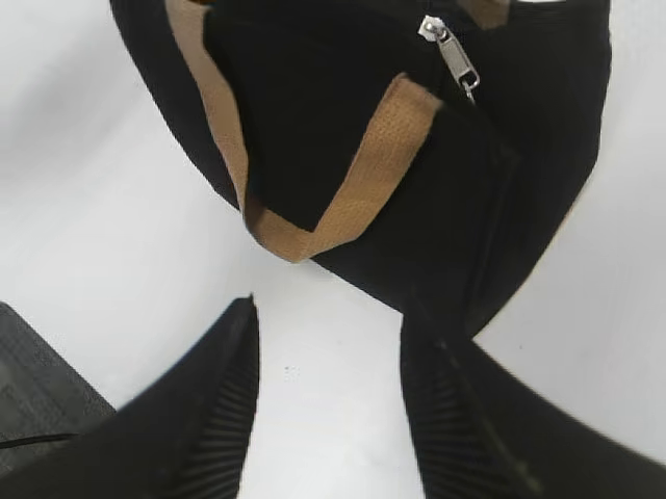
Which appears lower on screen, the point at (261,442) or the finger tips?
the point at (261,442)
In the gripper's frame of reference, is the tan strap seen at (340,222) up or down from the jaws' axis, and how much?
1.9 in down
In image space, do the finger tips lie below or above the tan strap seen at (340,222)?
below
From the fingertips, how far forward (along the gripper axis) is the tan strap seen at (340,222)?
7.1 in
